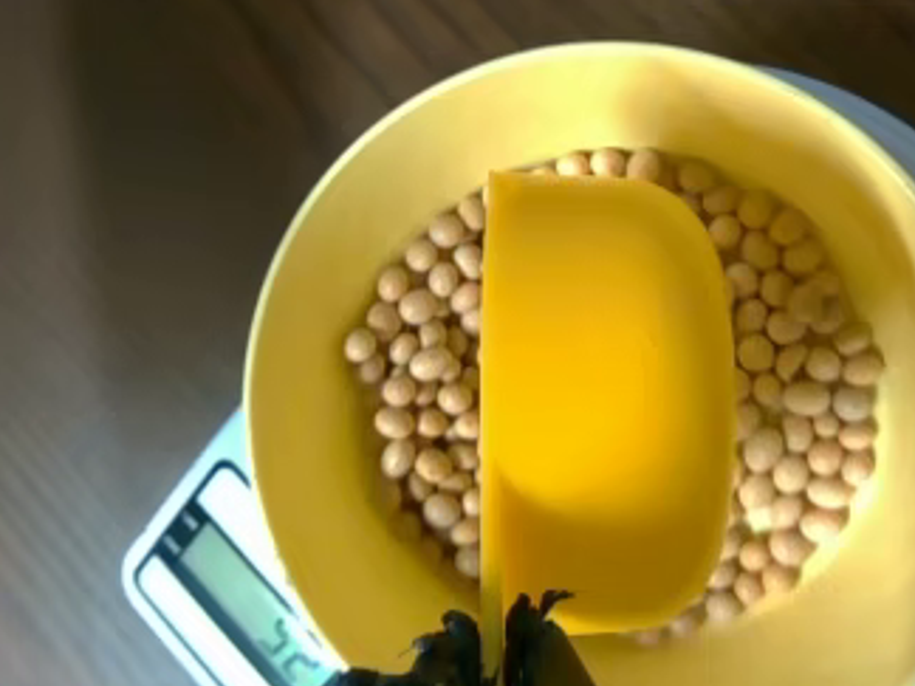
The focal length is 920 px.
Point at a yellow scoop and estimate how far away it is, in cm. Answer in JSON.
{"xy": [605, 436], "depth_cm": 11.0}
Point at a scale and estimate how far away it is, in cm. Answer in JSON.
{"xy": [210, 594], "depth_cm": 24.7}
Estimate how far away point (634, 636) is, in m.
0.178
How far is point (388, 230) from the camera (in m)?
0.164
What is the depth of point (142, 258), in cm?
25.9
